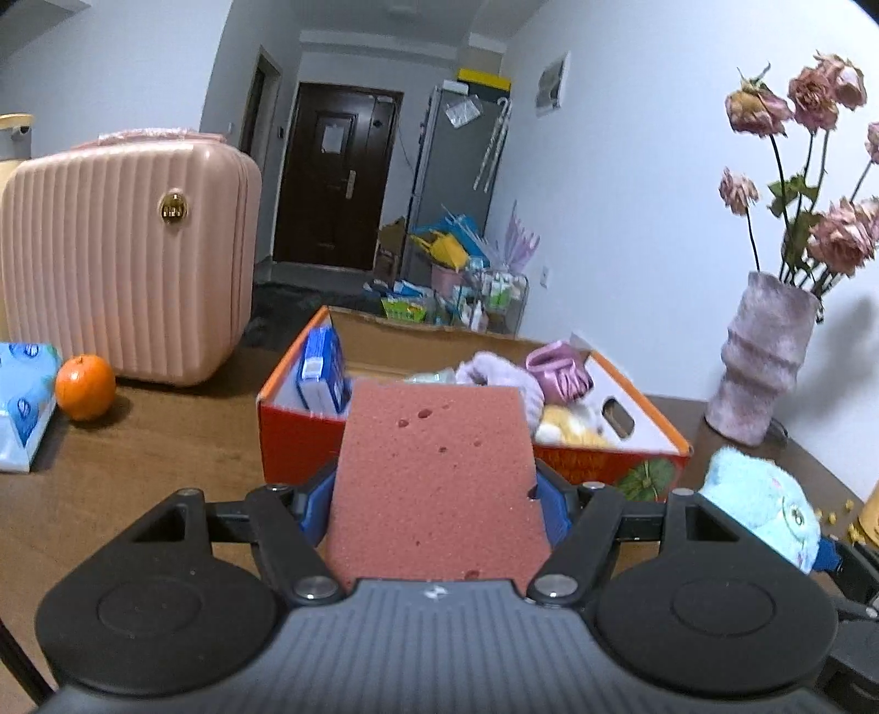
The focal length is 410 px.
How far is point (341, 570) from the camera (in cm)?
10.4
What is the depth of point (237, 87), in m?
2.176
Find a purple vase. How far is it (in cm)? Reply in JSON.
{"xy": [773, 323], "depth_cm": 40.8}
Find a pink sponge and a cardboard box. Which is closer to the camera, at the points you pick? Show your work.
Pink sponge: at (434, 479), depth ≈ 13.1 cm
Cardboard box: at (297, 442), depth ≈ 24.9 cm
Depths: 13.1 < 24.9
Closer to the camera: pink sponge
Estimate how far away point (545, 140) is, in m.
1.868
